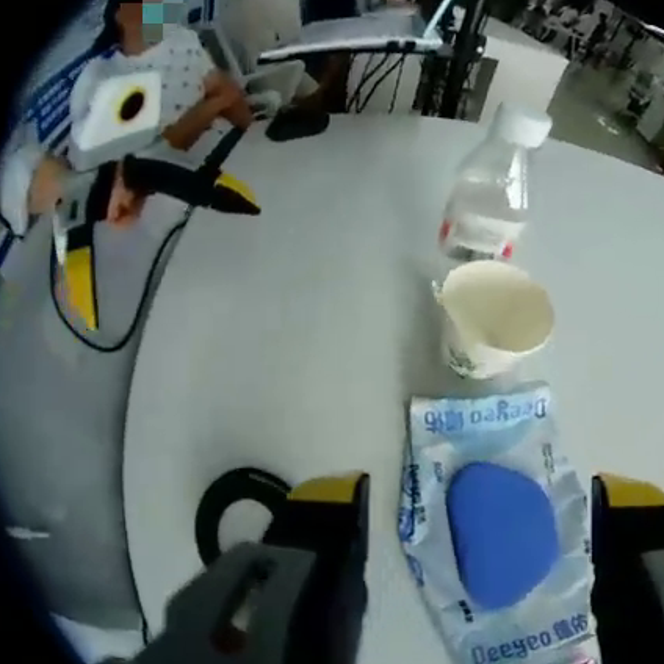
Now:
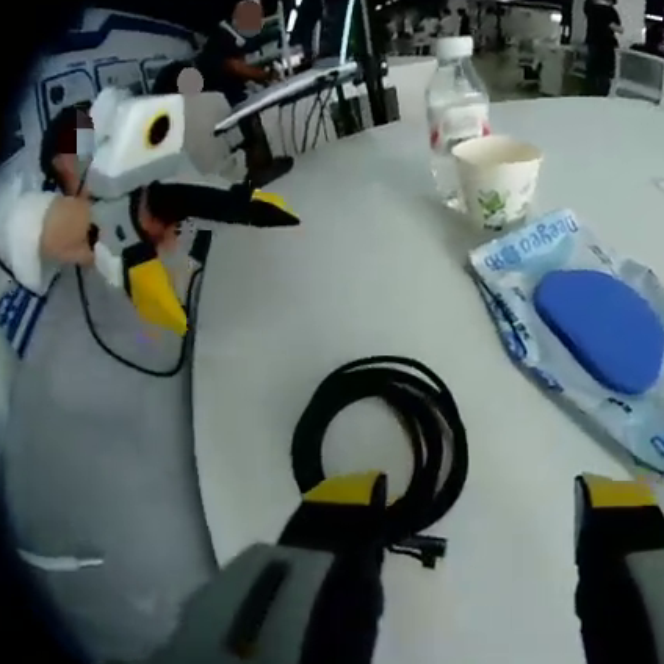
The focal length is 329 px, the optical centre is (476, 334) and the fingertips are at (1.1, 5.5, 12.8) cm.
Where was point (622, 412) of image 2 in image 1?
[462, 619]
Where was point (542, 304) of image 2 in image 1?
[453, 495]
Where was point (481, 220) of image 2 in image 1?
[448, 359]
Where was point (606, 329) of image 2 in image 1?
[497, 547]
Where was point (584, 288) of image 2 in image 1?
[505, 494]
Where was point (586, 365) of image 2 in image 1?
[460, 567]
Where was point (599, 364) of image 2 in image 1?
[468, 573]
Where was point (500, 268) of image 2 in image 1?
[436, 431]
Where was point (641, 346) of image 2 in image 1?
[521, 569]
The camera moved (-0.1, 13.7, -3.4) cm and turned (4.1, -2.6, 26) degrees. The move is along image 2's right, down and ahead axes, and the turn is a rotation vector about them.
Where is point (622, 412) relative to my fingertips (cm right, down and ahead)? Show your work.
In image 1: (462, 619)
Lens distortion: too large to triangulate
Depth ~ 17.5 cm
Right of the camera ~ 8.6 cm
Down from the camera ~ 4.6 cm
Offset = (right, down, depth) - fingertips = (8.6, 4.6, 17.5) - (1.1, 5.5, 12.8) = (7.5, -0.9, 4.7) cm
Between the fingers? no
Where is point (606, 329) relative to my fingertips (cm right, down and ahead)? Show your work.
In image 1: (497, 547)
Lens distortion: too large to triangulate
Depth ~ 20.9 cm
Right of the camera ~ 8.8 cm
Down from the camera ~ -0.3 cm
Offset = (right, down, depth) - fingertips = (8.8, -0.3, 20.9) - (1.1, 5.5, 12.8) = (7.7, -5.8, 8.1) cm
Between the fingers? no
